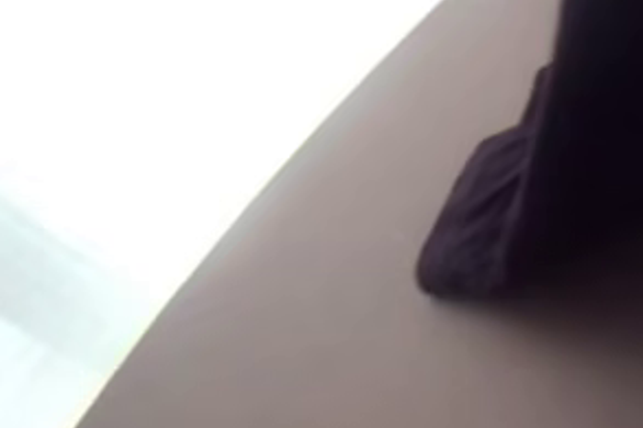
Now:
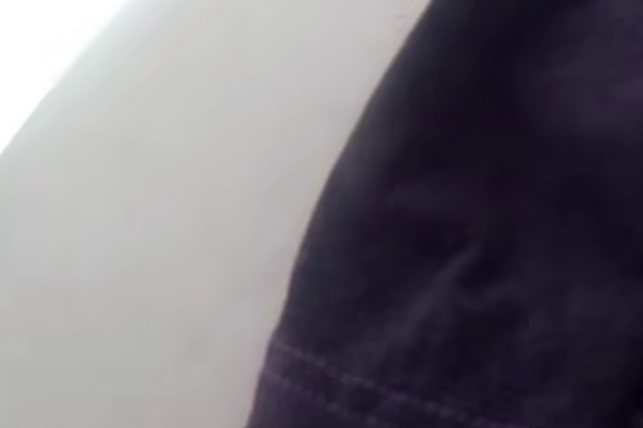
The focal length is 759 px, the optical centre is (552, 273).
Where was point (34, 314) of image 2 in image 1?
[164, 412]
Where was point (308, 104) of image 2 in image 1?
[289, 327]
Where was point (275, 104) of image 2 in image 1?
[276, 324]
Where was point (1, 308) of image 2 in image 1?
[148, 406]
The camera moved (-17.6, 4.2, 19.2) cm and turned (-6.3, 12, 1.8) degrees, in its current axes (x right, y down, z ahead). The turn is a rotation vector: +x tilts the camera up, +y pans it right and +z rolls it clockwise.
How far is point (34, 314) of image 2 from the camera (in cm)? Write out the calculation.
Match in image 1: (164, 412)
Lens distortion: too large to triangulate
Estimated depth ≈ 19.7 cm
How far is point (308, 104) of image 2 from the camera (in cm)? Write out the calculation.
Match in image 1: (289, 327)
Lens distortion: too large to triangulate
Estimated depth ≈ 20.5 cm
